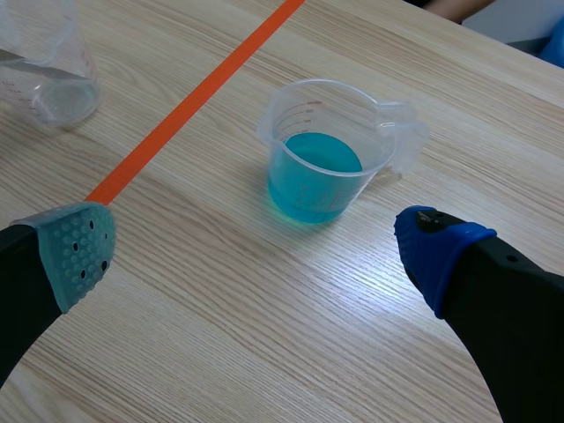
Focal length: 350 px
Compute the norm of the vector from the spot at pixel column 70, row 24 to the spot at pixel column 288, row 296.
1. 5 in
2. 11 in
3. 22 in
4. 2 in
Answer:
2. 11 in
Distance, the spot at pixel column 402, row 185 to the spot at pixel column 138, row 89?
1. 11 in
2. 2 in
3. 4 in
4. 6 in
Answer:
1. 11 in
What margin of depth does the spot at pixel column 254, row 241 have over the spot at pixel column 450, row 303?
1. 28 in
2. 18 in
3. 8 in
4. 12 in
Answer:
3. 8 in
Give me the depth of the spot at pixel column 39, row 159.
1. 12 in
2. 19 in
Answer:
1. 12 in
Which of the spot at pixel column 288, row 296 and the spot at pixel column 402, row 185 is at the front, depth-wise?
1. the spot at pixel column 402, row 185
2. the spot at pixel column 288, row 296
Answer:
2. the spot at pixel column 288, row 296
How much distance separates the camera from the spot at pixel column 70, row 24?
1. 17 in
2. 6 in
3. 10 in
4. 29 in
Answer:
3. 10 in
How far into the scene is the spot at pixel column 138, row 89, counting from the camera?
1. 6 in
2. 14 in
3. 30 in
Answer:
2. 14 in
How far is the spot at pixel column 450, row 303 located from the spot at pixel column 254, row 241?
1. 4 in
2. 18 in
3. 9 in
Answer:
3. 9 in
